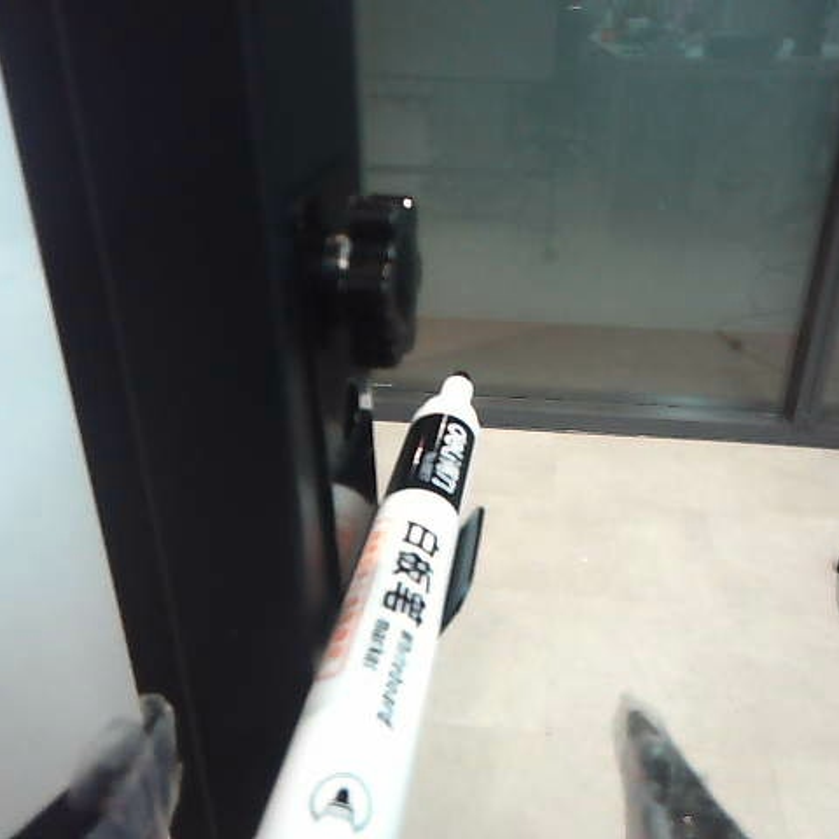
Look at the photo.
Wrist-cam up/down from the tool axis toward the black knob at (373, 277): up
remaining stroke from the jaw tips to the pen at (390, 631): 0.5 inches
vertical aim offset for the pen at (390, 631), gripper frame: 0.1 inches up
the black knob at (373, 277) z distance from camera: 3.6 inches
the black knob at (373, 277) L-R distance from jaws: 0.1 inches to the left
